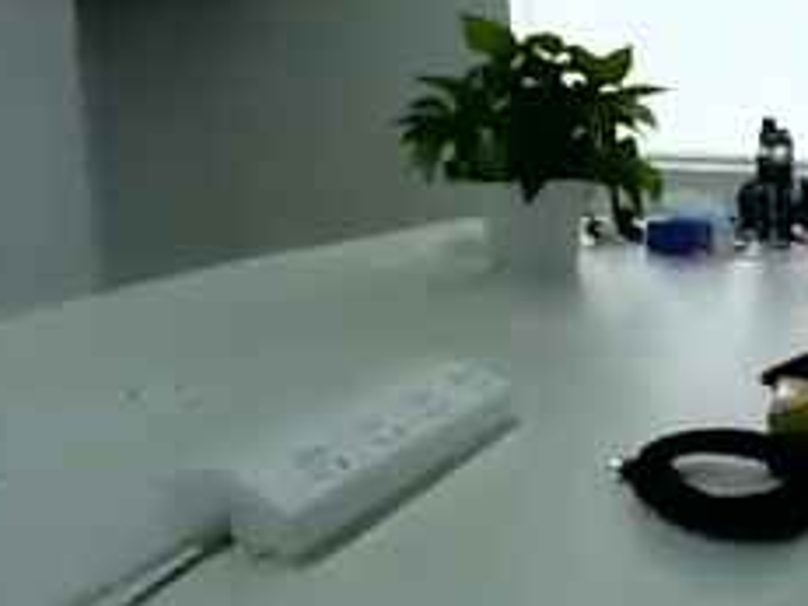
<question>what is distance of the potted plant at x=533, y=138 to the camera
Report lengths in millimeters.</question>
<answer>872</answer>
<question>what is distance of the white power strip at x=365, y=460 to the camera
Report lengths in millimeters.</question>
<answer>334</answer>
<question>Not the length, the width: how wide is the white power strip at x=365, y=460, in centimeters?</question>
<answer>5.2</answer>
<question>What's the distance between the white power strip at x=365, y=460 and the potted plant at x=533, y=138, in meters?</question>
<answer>0.692</answer>
